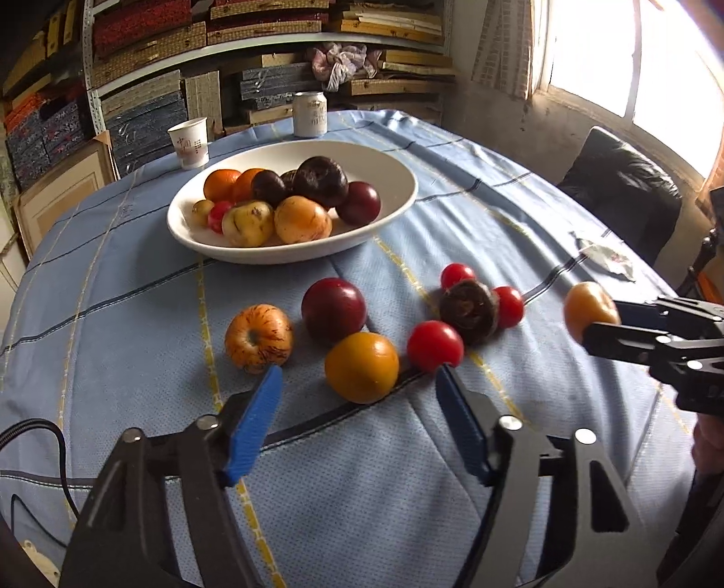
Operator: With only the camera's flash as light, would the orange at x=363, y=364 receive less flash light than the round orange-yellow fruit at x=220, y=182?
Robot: No.
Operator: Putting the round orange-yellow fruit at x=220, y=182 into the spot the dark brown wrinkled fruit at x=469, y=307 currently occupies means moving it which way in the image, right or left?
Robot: Right.
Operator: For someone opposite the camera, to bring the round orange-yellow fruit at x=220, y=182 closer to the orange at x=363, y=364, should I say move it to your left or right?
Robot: Left.
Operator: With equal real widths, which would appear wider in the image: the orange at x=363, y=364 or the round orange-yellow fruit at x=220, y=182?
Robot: The orange.
